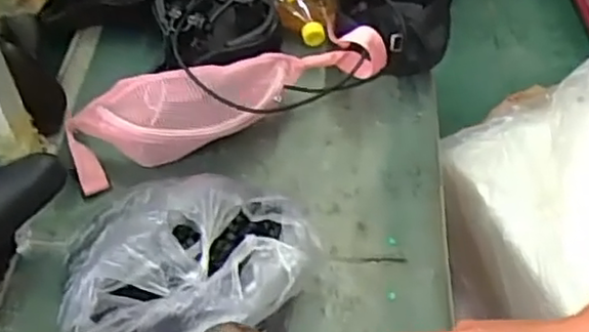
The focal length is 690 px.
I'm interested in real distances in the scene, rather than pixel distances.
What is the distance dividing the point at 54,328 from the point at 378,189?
16.17 inches

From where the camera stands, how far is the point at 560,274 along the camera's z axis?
96.3 centimetres

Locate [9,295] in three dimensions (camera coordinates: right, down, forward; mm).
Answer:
(-323, 147, 782)

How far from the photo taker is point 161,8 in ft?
3.32

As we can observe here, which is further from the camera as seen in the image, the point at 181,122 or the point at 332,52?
the point at 332,52

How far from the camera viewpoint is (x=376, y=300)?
77.0 cm

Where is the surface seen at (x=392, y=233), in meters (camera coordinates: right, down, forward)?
(0.115, 0.079, 0.818)

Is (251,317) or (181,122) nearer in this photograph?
(251,317)

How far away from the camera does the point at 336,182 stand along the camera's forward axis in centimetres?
87.2

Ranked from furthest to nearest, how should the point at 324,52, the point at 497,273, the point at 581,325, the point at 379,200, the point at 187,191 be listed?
1. the point at 497,273
2. the point at 324,52
3. the point at 379,200
4. the point at 187,191
5. the point at 581,325

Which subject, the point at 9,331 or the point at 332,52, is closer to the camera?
the point at 9,331

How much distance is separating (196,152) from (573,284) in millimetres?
539

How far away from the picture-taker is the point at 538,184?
1.05 metres

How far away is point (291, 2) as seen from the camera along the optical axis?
101.8 cm

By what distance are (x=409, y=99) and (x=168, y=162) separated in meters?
0.34

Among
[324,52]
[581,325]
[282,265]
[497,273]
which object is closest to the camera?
[581,325]

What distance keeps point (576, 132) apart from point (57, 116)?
2.527ft

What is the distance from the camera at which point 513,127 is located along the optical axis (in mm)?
1118

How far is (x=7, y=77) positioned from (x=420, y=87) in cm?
52.8

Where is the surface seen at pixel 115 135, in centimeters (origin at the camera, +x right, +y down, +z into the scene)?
(-22.3, -3.8, 85.9)

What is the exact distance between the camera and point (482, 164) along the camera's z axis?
1.09 metres

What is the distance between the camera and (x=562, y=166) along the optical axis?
41.88 inches

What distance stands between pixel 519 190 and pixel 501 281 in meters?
0.14
